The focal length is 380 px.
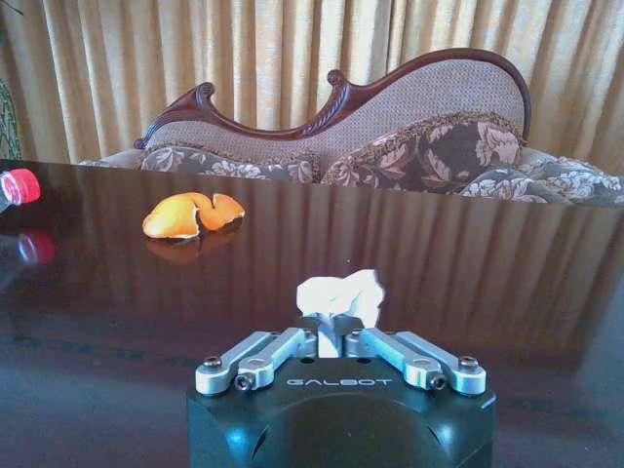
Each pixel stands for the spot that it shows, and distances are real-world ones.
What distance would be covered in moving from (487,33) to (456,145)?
3.313ft

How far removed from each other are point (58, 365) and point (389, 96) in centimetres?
157.8

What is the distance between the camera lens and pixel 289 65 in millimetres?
2065

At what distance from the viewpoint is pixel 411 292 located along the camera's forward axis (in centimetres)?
28.5

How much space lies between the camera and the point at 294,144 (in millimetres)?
1652

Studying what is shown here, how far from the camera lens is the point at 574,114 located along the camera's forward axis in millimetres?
2028

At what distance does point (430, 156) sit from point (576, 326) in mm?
1182

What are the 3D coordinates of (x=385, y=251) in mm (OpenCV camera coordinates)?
(70, 14, 345)

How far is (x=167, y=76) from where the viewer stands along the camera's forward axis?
2164 mm

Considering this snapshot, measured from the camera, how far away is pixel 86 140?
2323mm

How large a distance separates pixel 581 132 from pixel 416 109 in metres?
1.13

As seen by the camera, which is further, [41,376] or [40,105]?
[40,105]

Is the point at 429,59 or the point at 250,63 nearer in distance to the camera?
the point at 429,59

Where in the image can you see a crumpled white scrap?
(342, 295)

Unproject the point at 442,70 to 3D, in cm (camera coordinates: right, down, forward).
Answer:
(53.2, -65.7, 150.4)

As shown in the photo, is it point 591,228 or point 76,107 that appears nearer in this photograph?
point 591,228

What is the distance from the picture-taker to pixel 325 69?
2.03 meters

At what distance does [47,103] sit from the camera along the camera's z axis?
7.386 ft
